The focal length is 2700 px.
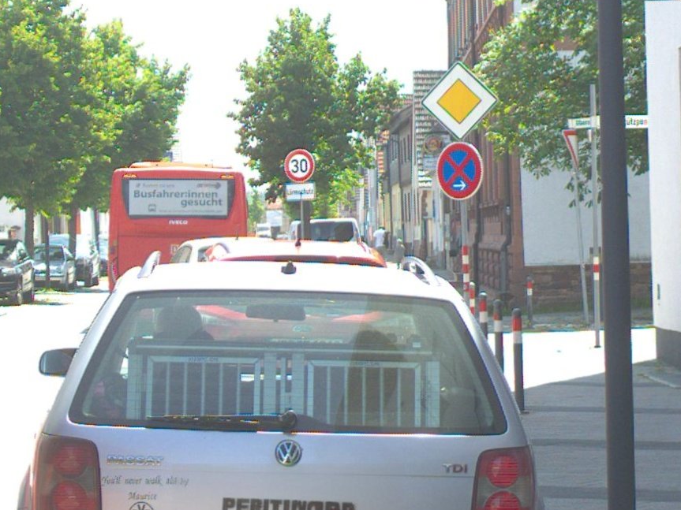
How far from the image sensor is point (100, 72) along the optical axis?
74.1m

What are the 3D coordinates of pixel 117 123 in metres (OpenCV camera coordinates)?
(-6.02, -3.54, 73.21)

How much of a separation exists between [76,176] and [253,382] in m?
66.0

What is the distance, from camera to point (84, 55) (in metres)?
73.0

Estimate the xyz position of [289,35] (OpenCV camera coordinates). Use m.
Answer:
(-0.97, -4.15, 51.40)

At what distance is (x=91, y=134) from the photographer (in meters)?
73.4

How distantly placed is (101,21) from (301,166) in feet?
85.7

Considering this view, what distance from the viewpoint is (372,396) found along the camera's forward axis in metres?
8.13

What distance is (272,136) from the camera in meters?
51.0

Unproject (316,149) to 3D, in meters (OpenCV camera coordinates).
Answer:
(-0.43, -1.93, 49.92)

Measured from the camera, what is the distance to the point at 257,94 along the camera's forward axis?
1971 inches

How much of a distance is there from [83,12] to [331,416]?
221 feet

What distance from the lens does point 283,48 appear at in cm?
5090

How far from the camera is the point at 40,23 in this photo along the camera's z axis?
73.7 metres

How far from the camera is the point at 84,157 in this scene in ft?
245
